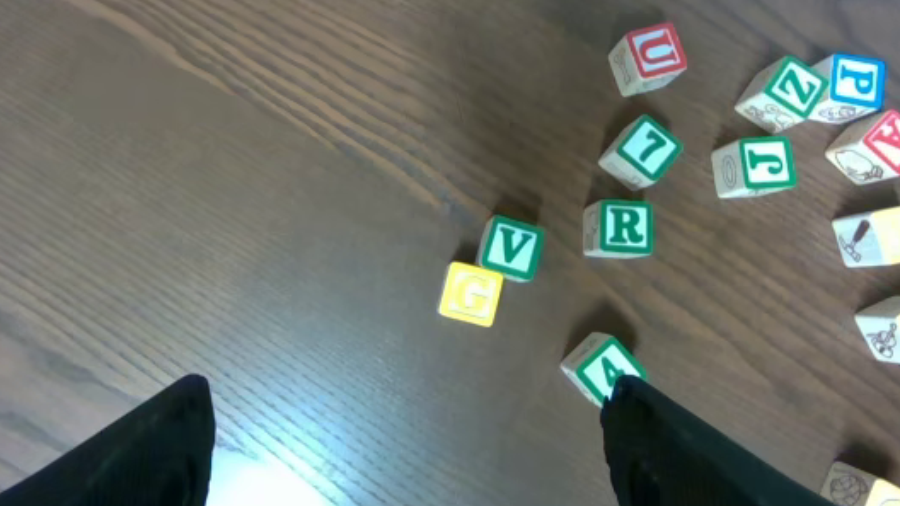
### Question for the scene: gripper goes 0.3 m ahead in its facing direction — is the plain yellow block located at (474, 285) still beyond it?
[A] No
[B] Yes
A

### Tell me the sideways offset of the plain yellow block located at (474, 285) relative to the end effector.
[A] 0.039 m right
[B] 0.039 m left
A

